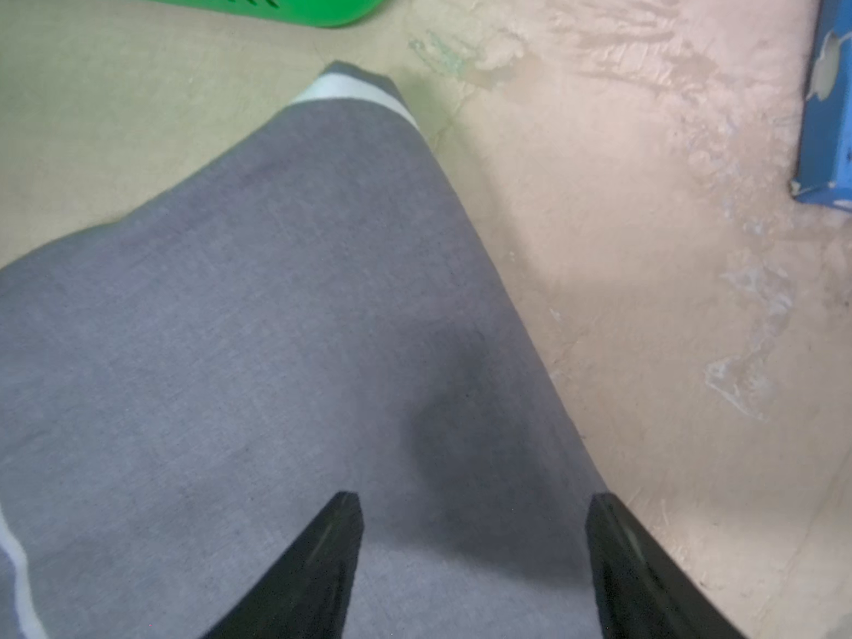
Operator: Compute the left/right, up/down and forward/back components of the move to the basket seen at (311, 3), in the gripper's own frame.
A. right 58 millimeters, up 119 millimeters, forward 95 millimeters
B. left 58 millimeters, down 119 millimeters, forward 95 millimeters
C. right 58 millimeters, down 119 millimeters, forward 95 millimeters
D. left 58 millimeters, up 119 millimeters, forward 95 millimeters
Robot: D.
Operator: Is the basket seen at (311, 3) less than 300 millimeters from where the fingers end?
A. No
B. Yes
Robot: B.
